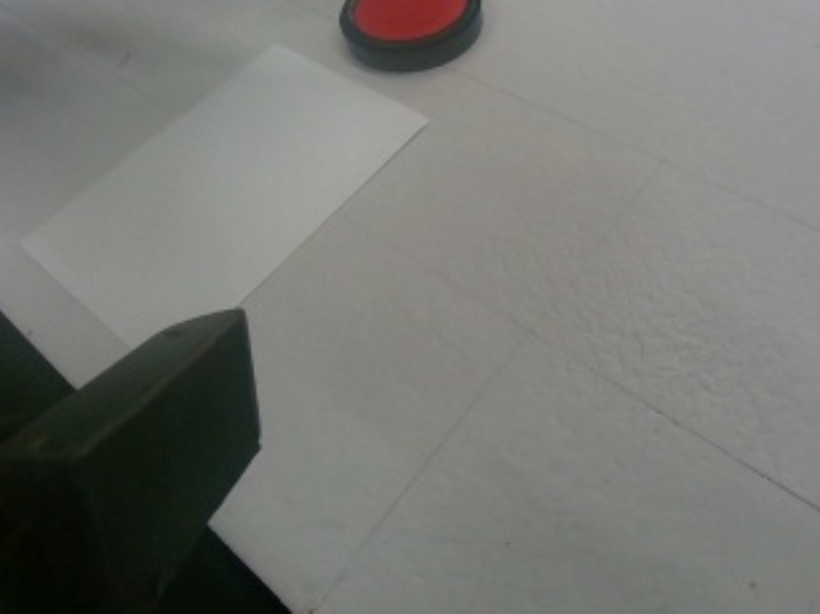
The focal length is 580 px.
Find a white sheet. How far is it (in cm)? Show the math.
Pixel: (172, 236)
Edge pixels: (88, 306), (356, 86)
Apparent size = √((356 - 88)² + (306 - 86)²) = 347 px
Actual size ≈ 14.5 cm
Depth = focal length × actual size / apparent size = 580 × 14.5 / 347 = 24.2 cm
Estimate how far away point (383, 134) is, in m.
0.25
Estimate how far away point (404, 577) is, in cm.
16.1
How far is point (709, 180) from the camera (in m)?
0.22
